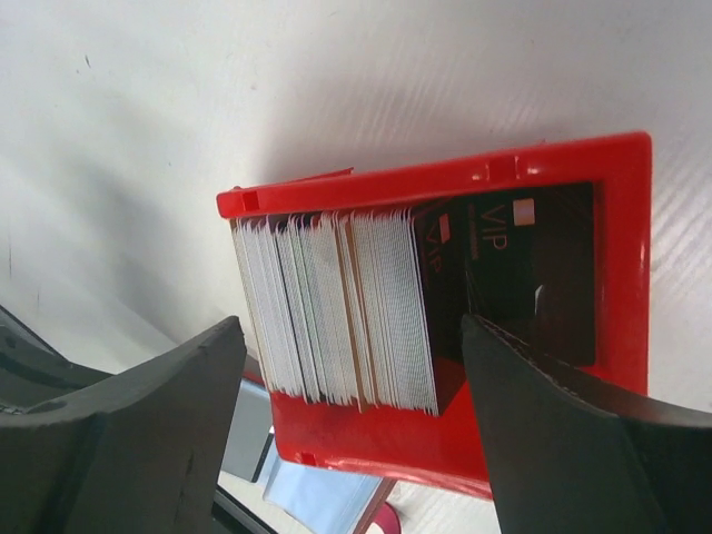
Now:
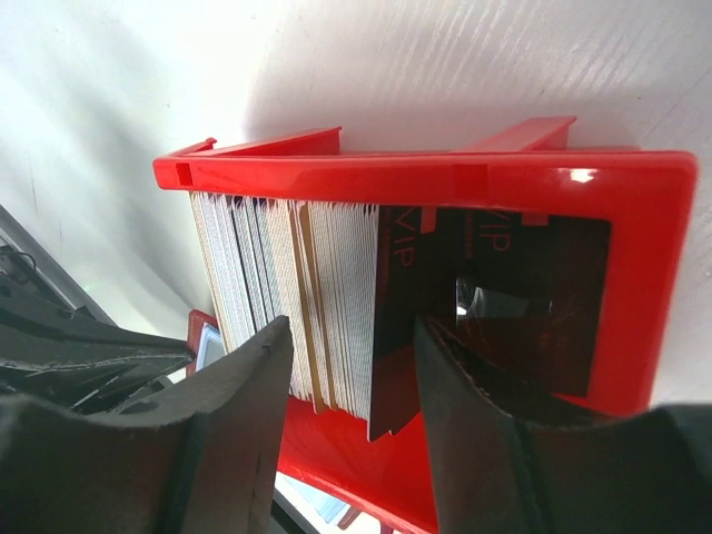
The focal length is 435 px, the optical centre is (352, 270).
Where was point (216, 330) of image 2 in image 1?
hidden
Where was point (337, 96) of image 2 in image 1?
[330, 145]
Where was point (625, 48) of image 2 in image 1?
[544, 98]
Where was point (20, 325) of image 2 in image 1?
[31, 371]
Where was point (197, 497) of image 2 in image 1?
on the gripper
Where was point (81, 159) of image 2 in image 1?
[70, 221]
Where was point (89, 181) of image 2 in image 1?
[77, 242]
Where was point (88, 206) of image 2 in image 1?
[73, 266]
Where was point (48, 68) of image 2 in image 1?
[42, 140]
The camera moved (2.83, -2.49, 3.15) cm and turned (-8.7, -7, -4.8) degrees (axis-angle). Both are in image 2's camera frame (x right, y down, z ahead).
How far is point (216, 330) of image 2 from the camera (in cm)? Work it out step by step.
Match in image 1: hidden, so can't triangulate
Depth by eye ≈ 27.0 cm
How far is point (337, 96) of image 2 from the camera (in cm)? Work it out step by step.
Match in image 1: (330, 145)
Lens distortion: small
Corrected for the turn = (330, 145) rotated by (8.7, 7, 4.8) degrees = (398, 70)
Parallax in x = 398 - 337 = 61 px
Pixels from centre = 398 - 352 = 46 px
Depth = (focal length * move right - pixels from centre * move ahead) / parallax = (435 * 2.83 - 46 * 3.15) / 61 = (1231.05 - 144.9) / 61 = 1086.15 / 61 = 17.8 cm
